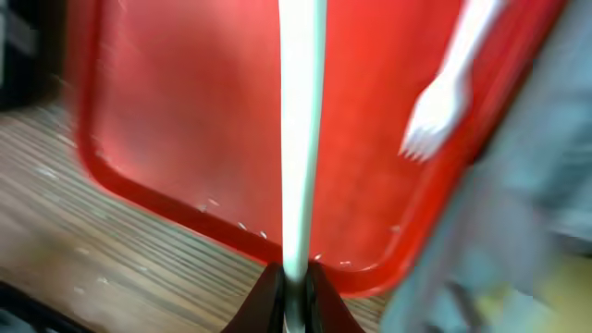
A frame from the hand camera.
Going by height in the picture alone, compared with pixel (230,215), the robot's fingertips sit lower.
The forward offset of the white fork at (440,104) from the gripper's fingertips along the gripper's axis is 12 cm.
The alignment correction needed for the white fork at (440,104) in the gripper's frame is 9 cm right and 3 cm up.
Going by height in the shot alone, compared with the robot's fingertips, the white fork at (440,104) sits higher.
